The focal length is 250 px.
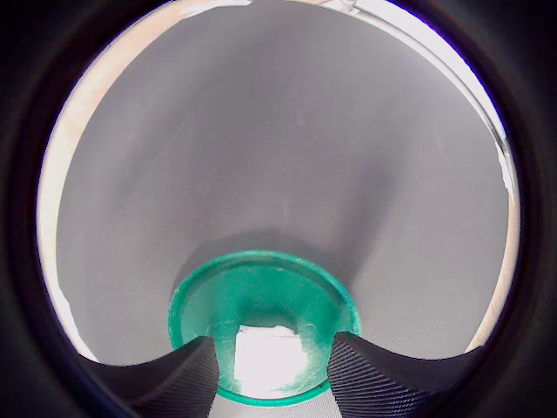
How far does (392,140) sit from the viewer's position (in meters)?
0.10

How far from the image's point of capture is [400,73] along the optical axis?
10.6 centimetres

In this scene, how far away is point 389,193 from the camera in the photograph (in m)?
0.10

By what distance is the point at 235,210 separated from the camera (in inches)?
3.91

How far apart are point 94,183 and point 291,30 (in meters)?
0.16

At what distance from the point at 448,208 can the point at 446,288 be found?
45 mm

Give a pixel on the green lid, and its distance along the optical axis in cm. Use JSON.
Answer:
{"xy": [261, 278], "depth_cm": 9.5}

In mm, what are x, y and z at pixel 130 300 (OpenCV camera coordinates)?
(-79, 44, 95)

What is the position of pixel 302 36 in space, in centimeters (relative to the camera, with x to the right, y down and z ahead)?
(1.4, -11.4, 10.8)

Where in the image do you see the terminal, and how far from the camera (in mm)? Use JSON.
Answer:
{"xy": [266, 360], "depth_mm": 92}

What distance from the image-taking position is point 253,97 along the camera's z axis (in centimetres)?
10.3

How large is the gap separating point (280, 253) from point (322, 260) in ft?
0.06

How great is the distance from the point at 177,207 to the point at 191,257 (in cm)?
2.2

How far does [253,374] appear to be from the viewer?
91 mm

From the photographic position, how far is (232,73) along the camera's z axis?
0.10m

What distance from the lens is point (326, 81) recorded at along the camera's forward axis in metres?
0.10
